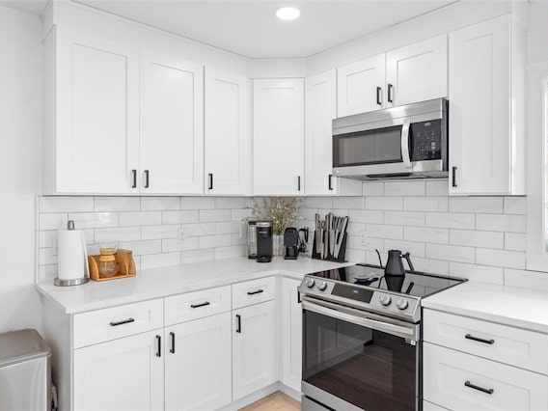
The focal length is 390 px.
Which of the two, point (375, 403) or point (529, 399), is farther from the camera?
point (375, 403)

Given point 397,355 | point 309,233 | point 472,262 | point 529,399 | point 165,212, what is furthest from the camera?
point 309,233

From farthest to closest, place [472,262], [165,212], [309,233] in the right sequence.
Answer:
1. [309,233]
2. [165,212]
3. [472,262]

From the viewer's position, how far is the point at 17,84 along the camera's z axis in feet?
7.40

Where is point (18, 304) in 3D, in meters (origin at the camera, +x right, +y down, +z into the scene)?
(-1.49, 0.58, 2.24)

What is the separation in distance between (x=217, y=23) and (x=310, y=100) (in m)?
0.90

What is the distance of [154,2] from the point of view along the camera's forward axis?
2.16 meters

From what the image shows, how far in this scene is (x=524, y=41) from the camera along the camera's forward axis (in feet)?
6.98

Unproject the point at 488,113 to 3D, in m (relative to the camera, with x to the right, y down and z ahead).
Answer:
(1.14, -0.49, 2.08)

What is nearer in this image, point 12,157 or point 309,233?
point 12,157

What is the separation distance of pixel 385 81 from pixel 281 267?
4.76ft

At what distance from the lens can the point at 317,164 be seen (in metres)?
2.91

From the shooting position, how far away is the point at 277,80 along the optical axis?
303 cm

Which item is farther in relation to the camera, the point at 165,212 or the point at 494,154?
the point at 165,212

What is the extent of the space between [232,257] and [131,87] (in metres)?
1.56

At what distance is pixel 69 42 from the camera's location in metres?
2.12

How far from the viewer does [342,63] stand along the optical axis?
9.04 feet

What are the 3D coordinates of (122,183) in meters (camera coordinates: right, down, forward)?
(-0.92, -0.13, 2.34)

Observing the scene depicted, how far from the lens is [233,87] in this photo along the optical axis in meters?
2.92

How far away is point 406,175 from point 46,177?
220 centimetres

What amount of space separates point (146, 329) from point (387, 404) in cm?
135

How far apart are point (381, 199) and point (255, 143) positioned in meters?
1.06

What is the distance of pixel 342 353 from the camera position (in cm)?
232
